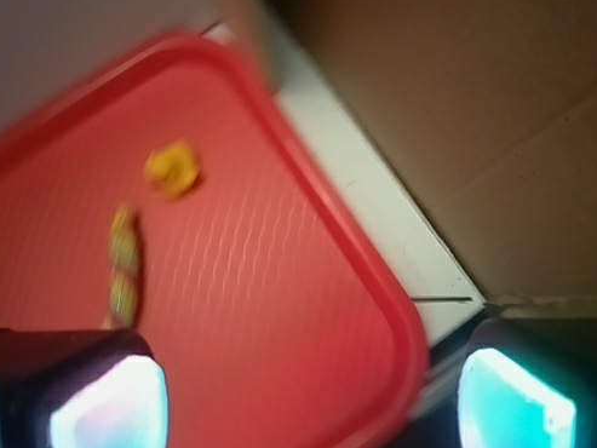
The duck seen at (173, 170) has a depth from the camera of 11 in.
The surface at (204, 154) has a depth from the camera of 11 in.
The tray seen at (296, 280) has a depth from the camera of 10 in.
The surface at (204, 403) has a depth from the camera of 10 in.
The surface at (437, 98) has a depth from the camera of 7 in.
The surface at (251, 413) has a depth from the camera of 10 in.
